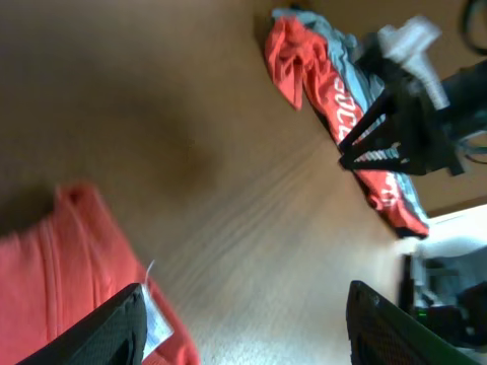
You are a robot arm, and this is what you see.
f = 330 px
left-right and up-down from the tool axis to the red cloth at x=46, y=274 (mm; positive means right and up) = -114, -55
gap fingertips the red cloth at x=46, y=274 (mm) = 145
